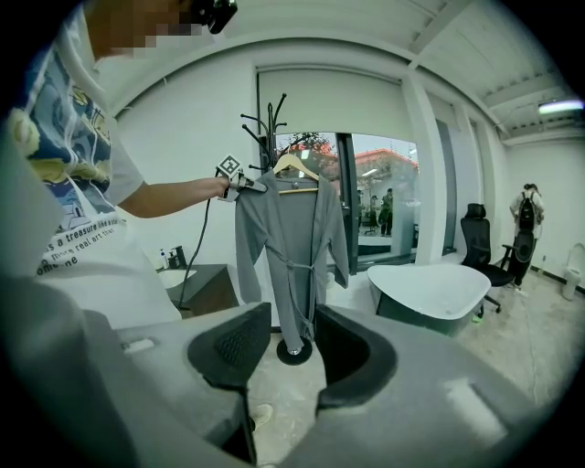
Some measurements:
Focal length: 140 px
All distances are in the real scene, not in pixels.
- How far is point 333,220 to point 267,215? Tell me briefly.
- That's roughly 0.300 m.
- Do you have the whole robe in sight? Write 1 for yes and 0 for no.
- 1
